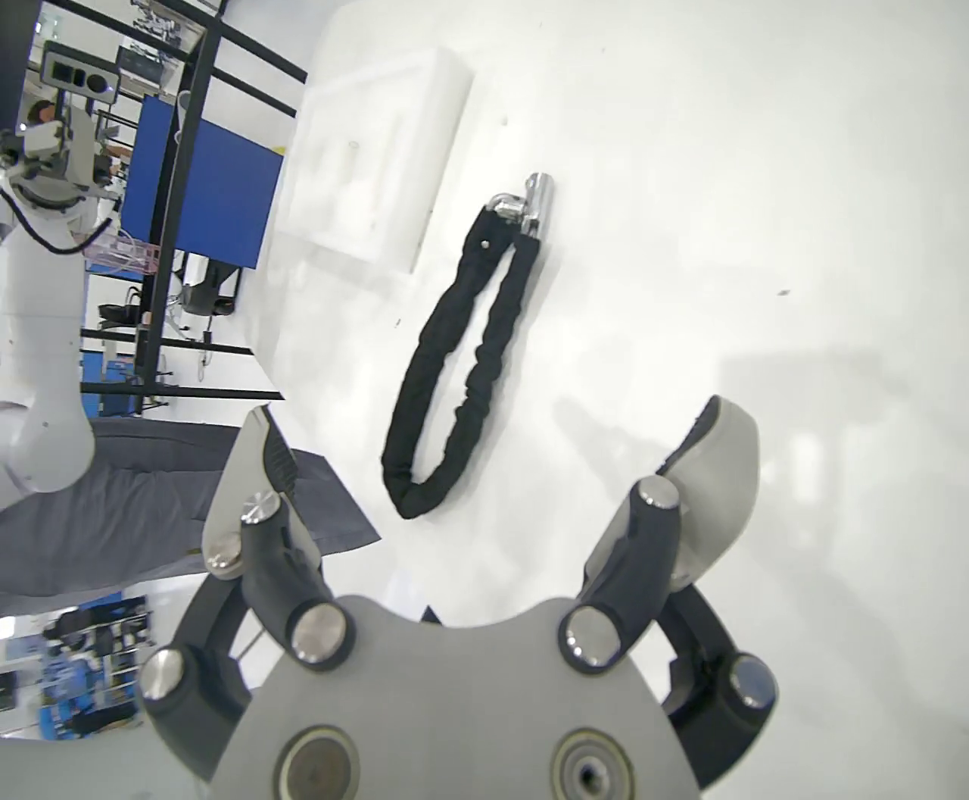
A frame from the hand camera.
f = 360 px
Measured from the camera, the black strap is 28.2 cm away.
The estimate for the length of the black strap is 26.3 cm.
